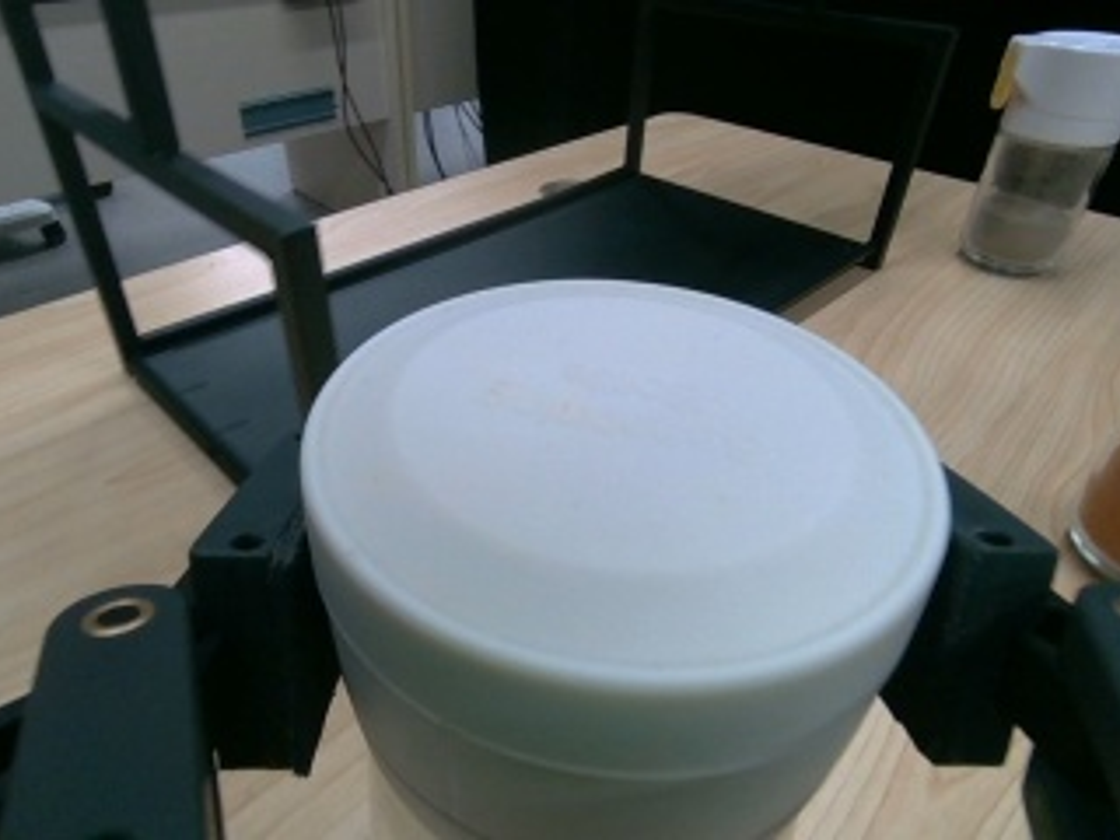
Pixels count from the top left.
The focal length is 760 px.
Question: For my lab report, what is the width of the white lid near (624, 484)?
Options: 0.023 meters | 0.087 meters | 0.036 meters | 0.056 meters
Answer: 0.056 meters

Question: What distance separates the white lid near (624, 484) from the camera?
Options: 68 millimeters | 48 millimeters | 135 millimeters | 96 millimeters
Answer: 68 millimeters

